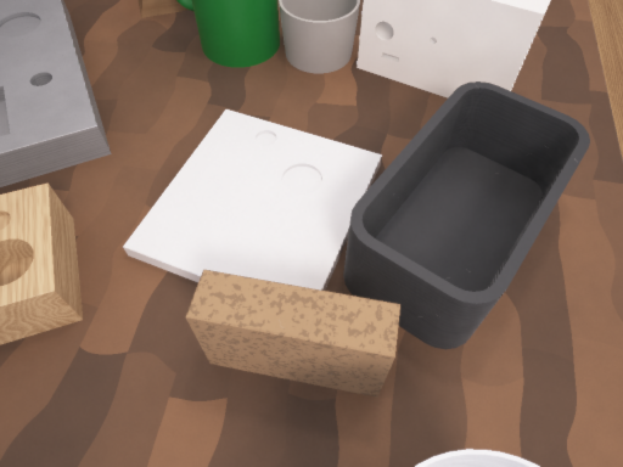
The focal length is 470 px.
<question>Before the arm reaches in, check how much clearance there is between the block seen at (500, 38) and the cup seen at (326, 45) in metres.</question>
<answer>~0.007 m</answer>
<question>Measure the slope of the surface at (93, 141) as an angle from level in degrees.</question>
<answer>~90°</answer>
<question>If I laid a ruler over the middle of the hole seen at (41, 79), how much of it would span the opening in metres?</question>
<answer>~0.016 m</answer>
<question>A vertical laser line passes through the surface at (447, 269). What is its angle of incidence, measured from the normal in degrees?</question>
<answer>~0°</answer>
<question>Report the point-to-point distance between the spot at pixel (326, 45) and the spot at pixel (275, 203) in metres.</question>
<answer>~0.157 m</answer>
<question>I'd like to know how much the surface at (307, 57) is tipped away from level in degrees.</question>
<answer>~85°</answer>
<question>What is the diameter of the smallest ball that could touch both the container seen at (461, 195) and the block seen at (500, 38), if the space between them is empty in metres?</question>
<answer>~0.049 m</answer>
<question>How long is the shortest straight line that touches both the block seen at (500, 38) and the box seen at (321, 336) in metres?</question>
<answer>~0.230 m</answer>
